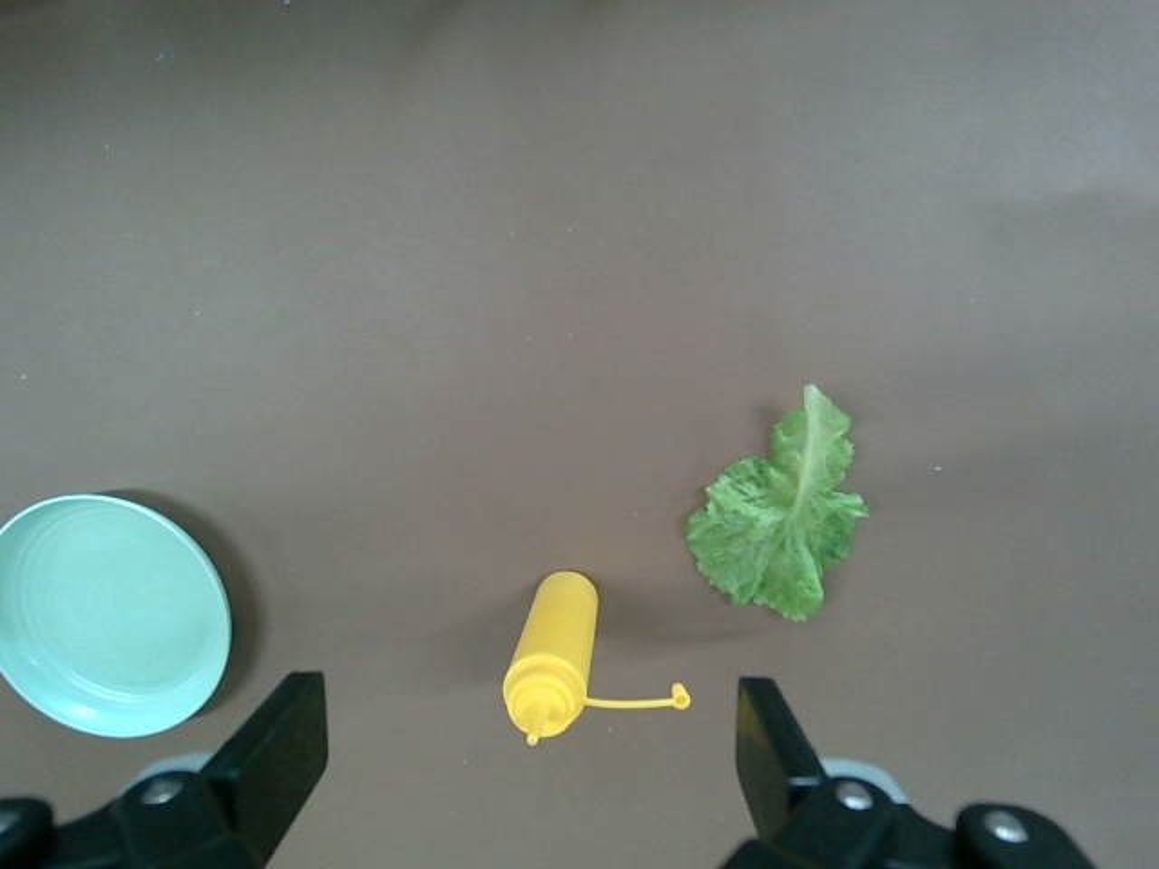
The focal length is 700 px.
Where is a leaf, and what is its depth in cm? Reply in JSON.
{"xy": [774, 525], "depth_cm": 49.6}
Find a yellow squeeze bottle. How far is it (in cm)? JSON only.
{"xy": [545, 683], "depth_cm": 38.4}
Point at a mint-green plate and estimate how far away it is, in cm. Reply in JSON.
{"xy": [114, 607], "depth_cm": 54.8}
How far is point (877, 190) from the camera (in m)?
0.467
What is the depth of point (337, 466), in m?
0.523
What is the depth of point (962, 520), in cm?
50.4
